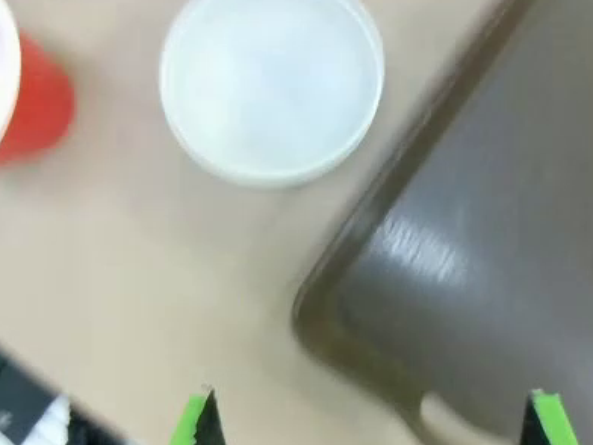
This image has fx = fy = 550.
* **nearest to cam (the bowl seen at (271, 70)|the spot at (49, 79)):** the spot at (49, 79)
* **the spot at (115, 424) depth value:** 0.34m
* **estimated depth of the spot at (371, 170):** 0.32m
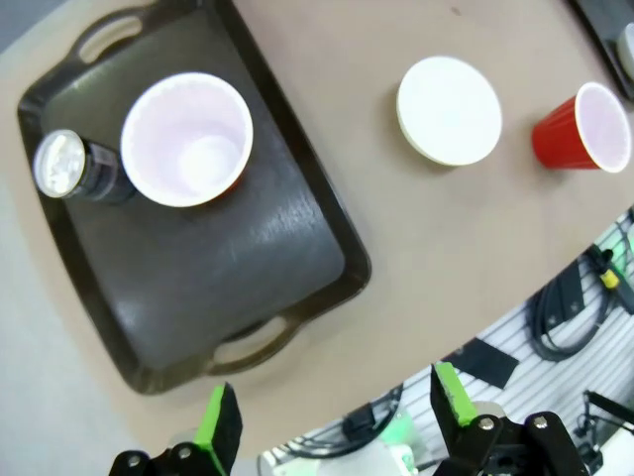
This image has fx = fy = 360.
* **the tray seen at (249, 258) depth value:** 0.36m
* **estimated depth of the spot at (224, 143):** 0.35m
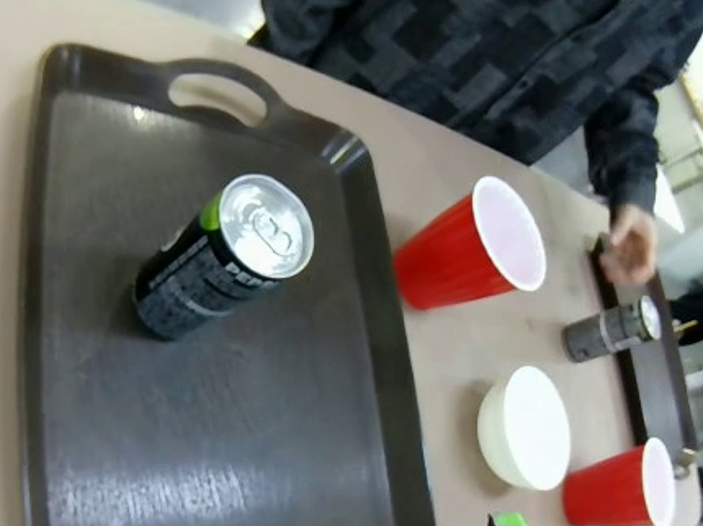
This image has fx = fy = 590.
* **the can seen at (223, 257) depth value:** 0.26m
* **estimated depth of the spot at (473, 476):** 0.51m
